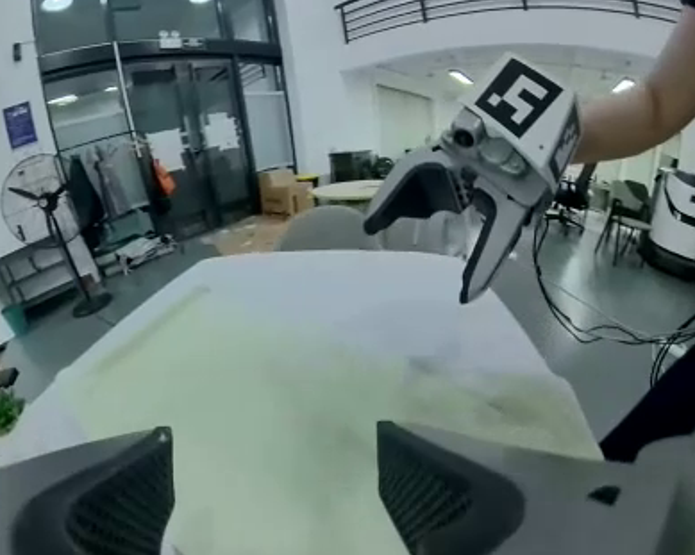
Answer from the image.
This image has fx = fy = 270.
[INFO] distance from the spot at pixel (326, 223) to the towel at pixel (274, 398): 61.8 cm
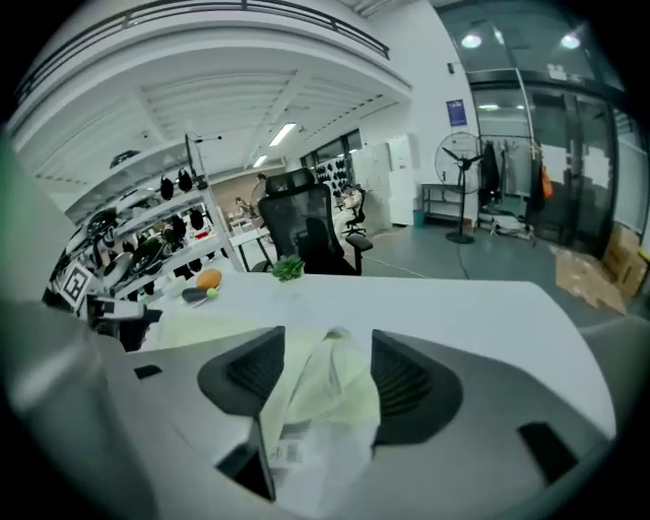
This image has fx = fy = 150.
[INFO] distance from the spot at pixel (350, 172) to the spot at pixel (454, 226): 304.3 cm
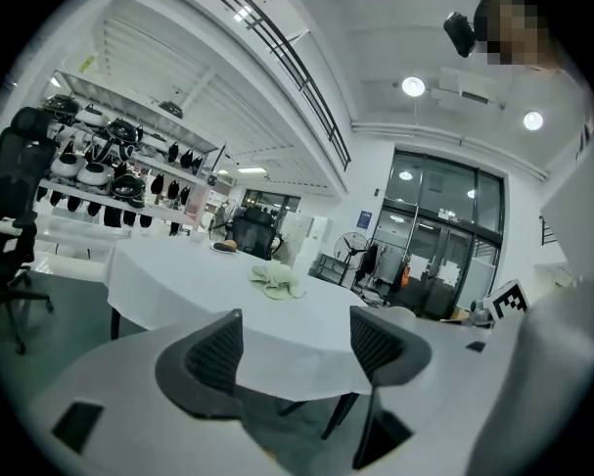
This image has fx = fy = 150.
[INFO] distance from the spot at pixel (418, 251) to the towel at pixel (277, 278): 395.3 cm
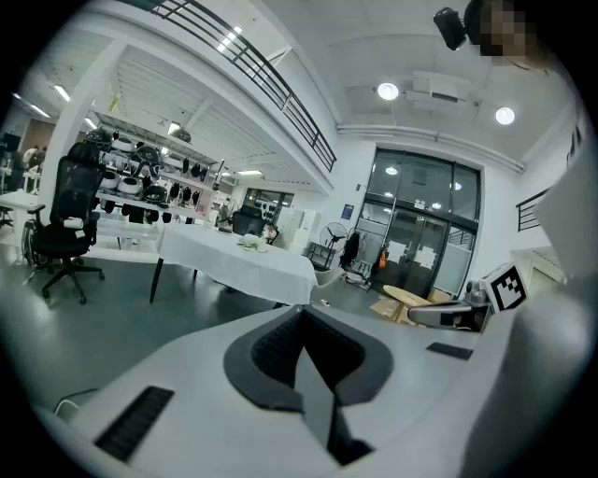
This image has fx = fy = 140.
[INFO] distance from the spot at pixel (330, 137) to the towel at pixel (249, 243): 459.2 cm
